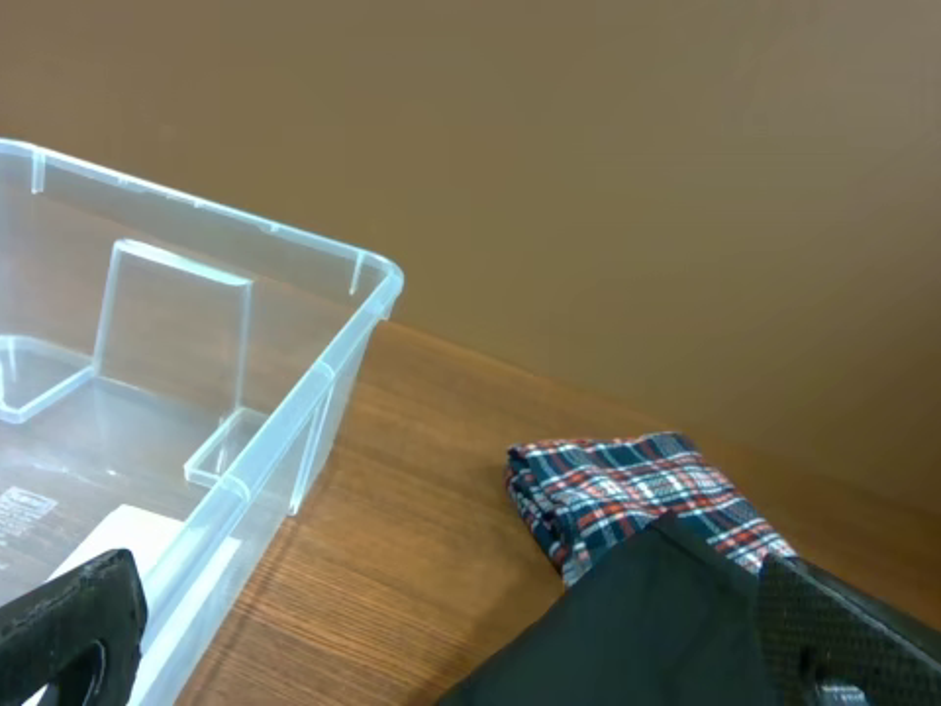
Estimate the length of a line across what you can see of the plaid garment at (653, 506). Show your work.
Real span ≈ 15.7 cm
Edges: (522, 515), (745, 501)
Span in the image = √((745 - 522)² + (515 - 501)²) = 223 px
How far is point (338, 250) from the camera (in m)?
0.390
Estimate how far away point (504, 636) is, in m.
0.335
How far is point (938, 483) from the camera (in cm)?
60.2
